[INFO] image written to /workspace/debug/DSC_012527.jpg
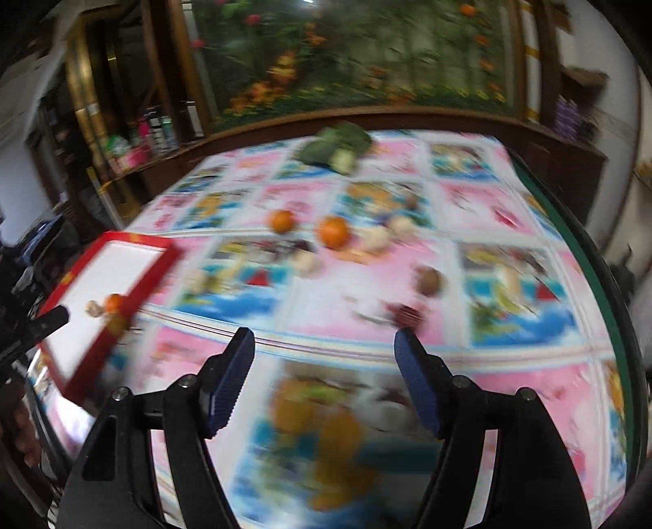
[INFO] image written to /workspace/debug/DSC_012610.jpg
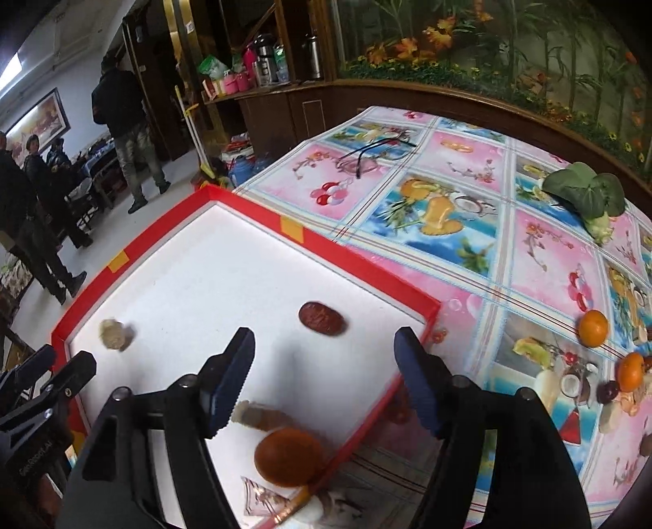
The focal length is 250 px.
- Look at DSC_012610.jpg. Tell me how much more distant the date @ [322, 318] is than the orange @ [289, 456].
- 68 mm
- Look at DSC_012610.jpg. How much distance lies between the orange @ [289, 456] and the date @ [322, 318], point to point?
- 87 mm
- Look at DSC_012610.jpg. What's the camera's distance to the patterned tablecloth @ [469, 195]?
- 244 mm
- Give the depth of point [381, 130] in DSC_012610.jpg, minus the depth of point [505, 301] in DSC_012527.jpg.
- 195 mm
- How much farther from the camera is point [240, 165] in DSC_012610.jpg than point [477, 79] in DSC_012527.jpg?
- 598 mm
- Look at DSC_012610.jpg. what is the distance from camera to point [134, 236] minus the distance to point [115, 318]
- 1578 mm
